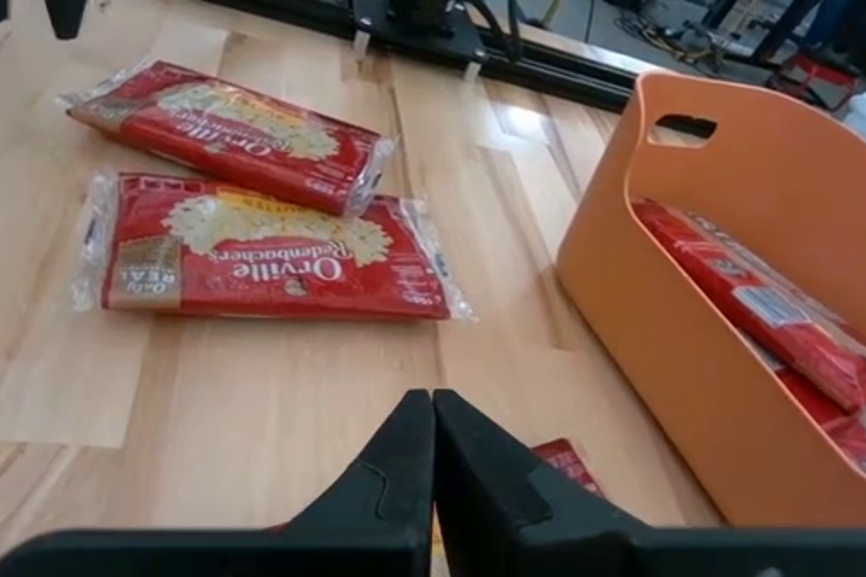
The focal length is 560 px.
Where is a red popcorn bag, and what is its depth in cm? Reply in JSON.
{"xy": [261, 144], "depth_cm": 31.2}
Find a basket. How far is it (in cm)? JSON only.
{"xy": [795, 187], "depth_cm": 35.5}
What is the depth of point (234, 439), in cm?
21.9
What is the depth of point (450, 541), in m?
0.088
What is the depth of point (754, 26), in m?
3.569
